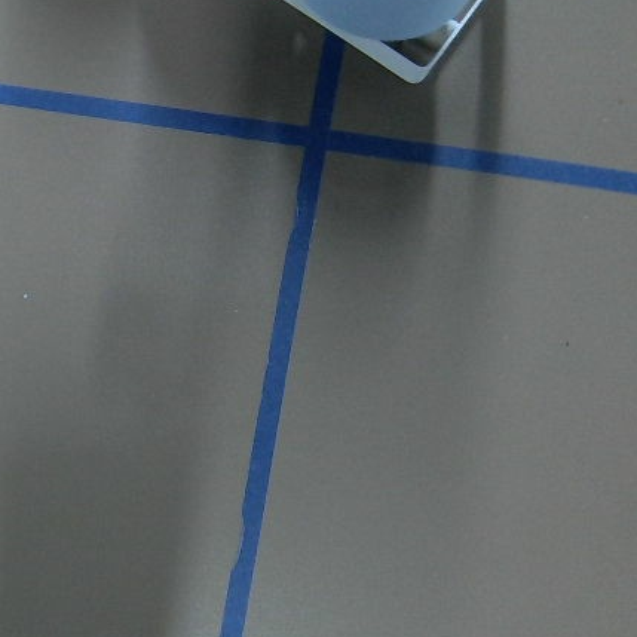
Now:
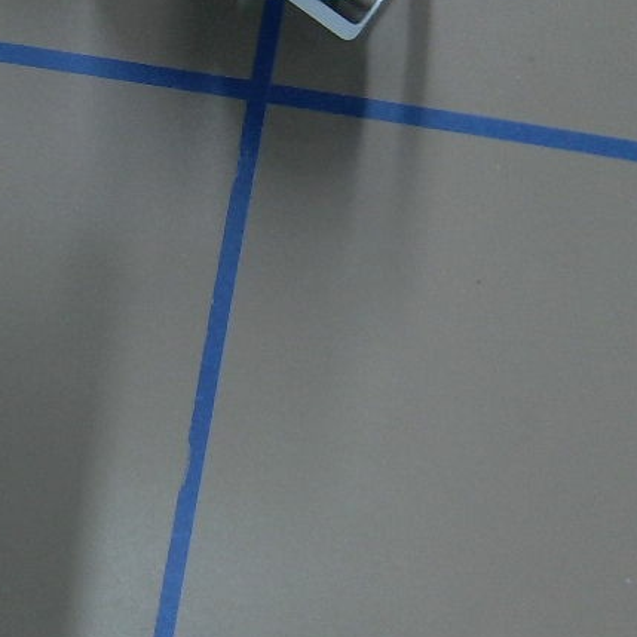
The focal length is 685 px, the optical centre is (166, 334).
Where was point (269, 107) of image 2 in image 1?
[329, 155]
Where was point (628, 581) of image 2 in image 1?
out of view
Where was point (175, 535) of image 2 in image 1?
[226, 619]
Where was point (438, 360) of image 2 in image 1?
[521, 429]
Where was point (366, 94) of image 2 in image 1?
[434, 140]
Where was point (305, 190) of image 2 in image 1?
[369, 243]
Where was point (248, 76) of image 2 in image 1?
[306, 123]
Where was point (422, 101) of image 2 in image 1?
[498, 146]
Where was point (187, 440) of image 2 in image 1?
[240, 513]
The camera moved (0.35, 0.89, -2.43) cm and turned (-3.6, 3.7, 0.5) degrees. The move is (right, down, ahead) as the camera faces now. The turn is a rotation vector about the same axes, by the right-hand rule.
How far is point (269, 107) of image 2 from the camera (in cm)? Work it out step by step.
Match in image 1: (329, 155)
Lens distortion: small
Corrected for the turn = (329, 155) rotated by (3.6, -3.7, -0.5) degrees = (284, 110)
Shift in x = 284 - 269 = 15 px
Pixels from centre = 284 - 166 = 118 px
Depth = (focal length × move right - pixels from centre × move ahead) / shift = (685 × 0.35 - 118 × (-2.43)) / 15 = (239.75 - (-286.74)) / 15 = 526.49 / 15 = 35.1 cm
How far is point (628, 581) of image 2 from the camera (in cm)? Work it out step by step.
Match in image 1: out of view, so can't triangulate
Depth by eye ≈ 35.0 cm
